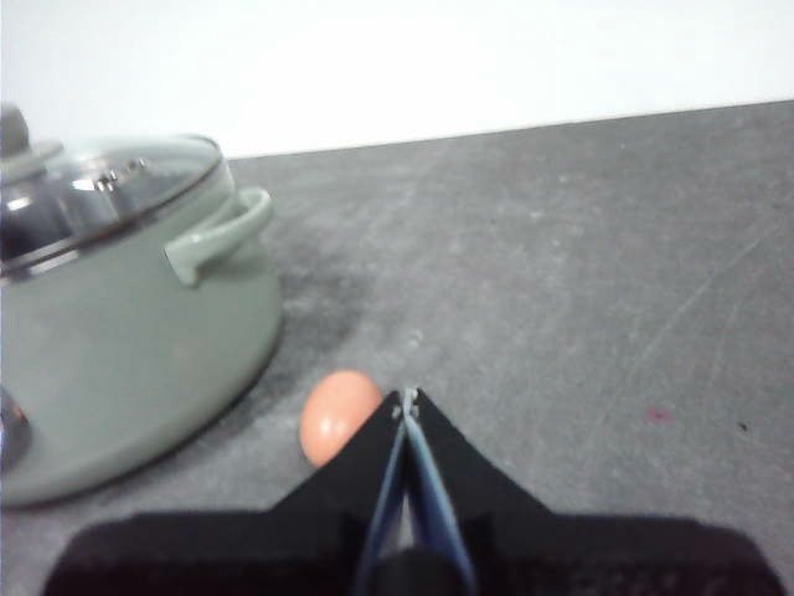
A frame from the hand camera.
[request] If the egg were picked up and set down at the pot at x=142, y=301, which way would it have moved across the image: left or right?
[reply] Left
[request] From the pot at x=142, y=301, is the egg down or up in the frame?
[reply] Down
